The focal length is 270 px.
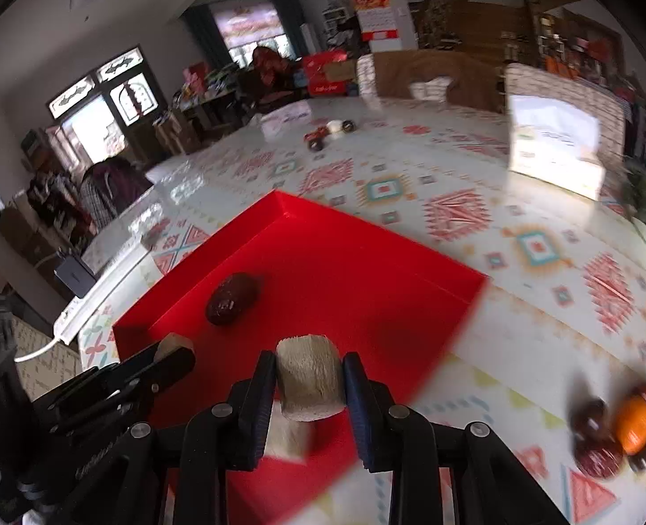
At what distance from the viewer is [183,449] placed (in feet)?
0.17

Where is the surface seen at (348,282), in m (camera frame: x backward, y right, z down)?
(-0.220, 0.021, 0.016)

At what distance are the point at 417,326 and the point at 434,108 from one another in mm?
547

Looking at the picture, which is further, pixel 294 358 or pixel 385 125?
pixel 385 125

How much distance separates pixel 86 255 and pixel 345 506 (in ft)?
2.27

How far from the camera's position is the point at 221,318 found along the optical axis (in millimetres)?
208

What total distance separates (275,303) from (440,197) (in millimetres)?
208

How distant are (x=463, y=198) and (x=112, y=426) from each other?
344 millimetres

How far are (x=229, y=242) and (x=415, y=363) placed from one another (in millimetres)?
215

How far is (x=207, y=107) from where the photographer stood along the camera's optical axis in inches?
136.14

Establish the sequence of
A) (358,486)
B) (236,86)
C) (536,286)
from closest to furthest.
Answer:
(358,486) < (536,286) < (236,86)

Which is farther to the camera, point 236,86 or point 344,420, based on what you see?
point 236,86

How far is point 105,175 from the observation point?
84.0 centimetres

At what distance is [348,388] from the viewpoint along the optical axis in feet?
0.32

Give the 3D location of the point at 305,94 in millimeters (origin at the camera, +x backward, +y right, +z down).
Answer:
(-3013, -183, -2159)

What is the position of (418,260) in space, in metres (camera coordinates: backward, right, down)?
(-0.194, 0.071, -0.003)

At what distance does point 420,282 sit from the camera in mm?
201

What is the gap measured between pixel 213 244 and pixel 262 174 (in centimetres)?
20.5

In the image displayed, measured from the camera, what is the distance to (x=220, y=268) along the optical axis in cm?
27.4

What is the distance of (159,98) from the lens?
3546 mm

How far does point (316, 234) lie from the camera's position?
0.27 m

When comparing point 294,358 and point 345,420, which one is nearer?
point 294,358

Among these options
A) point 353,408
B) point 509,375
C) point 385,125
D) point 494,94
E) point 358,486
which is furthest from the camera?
point 494,94
